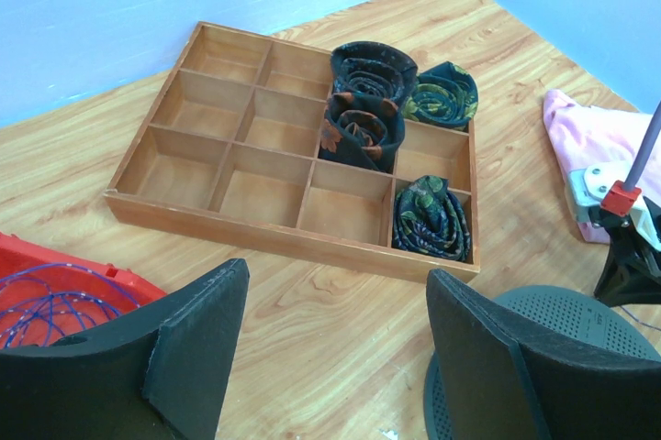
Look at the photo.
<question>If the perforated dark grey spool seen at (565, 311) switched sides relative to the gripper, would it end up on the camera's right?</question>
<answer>no</answer>
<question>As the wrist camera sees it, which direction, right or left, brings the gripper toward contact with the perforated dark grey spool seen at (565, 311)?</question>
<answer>right</answer>
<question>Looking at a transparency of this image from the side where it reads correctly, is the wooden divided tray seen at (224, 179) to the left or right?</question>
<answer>left</answer>
